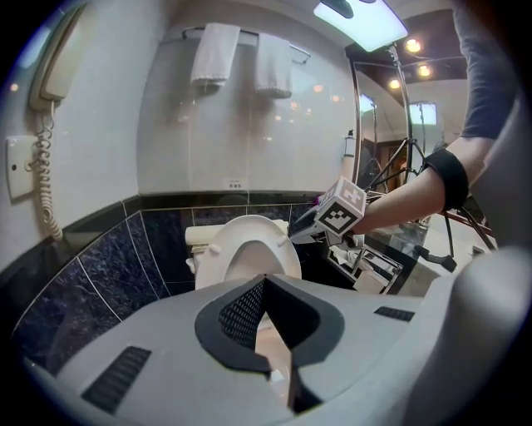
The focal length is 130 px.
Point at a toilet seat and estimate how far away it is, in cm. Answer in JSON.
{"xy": [252, 239], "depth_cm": 35.2}
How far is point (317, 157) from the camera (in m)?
0.601
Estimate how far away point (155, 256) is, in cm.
46.8
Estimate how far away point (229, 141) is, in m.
0.448
